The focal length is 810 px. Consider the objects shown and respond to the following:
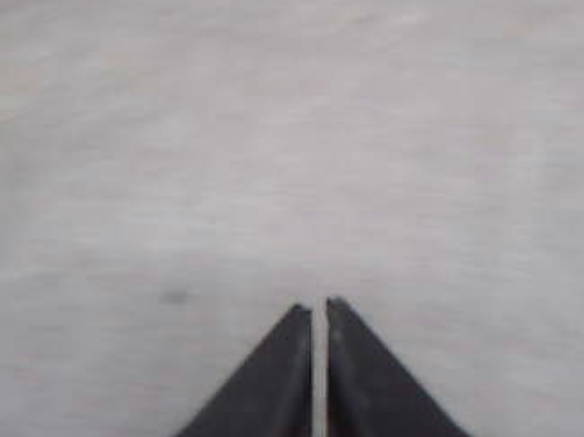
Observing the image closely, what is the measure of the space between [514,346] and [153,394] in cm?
14.1

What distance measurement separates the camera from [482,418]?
311 mm

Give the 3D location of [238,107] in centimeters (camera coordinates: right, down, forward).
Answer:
(-2.6, -5.3, 38.3)

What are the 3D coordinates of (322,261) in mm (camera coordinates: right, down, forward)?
(13, 18, 342)

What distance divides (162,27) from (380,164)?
0.438ft

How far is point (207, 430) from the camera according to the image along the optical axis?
3.47 inches

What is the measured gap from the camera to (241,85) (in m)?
0.39

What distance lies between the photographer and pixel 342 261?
1.123 feet

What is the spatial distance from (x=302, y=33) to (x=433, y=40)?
69mm

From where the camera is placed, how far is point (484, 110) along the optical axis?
391mm

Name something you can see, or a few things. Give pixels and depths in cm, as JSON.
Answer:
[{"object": "counter", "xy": [446, 67], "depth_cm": 40.4}]

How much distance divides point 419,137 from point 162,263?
133 mm

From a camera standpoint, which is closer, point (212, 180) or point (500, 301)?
point (500, 301)

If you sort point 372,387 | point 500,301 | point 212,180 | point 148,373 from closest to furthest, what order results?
1. point 372,387
2. point 148,373
3. point 500,301
4. point 212,180

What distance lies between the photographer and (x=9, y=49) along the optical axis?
0.39 m

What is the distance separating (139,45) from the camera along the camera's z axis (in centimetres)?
40.0

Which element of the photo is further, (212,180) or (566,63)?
(566,63)

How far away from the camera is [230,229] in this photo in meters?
0.35
